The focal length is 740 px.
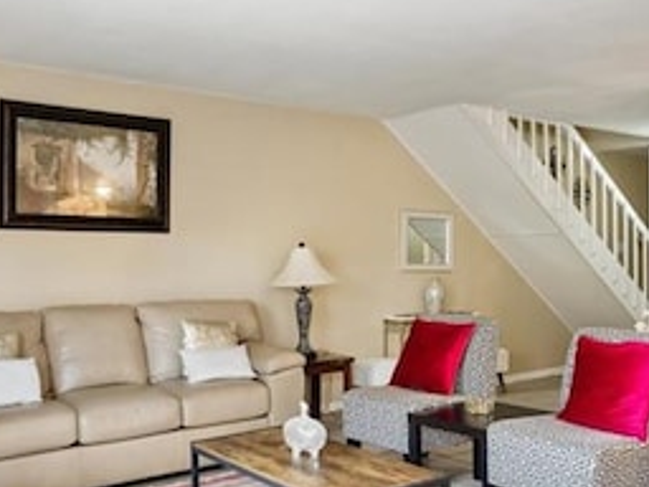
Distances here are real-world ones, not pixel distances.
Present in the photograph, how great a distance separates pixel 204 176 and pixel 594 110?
3168 mm

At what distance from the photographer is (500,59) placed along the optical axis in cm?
449

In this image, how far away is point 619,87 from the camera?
519cm

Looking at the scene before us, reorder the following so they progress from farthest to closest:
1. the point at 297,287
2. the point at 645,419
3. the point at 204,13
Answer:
the point at 297,287 > the point at 204,13 > the point at 645,419

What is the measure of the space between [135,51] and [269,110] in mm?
1592

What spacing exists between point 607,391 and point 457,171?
3.54m

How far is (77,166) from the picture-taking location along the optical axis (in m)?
4.96

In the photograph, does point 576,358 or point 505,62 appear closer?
point 576,358

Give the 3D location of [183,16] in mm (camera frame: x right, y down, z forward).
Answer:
(-679, -1114, 3734)

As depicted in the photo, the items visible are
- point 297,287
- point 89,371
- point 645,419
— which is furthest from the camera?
point 297,287

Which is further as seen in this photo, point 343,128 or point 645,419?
point 343,128

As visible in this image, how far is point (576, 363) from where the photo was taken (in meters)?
3.42

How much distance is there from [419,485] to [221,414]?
6.19 feet

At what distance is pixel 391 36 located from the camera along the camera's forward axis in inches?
159

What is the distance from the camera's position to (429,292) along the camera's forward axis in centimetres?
652

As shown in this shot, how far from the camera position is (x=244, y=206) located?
5.67 metres

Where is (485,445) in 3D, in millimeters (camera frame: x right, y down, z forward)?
(741, 917, 3320)

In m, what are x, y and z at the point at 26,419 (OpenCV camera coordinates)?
(-1.46, 0.88, 3.77)

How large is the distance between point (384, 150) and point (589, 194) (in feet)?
5.96

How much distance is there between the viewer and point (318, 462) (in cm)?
302

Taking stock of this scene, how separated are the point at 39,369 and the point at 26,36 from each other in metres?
1.86

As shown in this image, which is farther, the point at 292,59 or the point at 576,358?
the point at 292,59

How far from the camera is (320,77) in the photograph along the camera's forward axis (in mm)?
4945
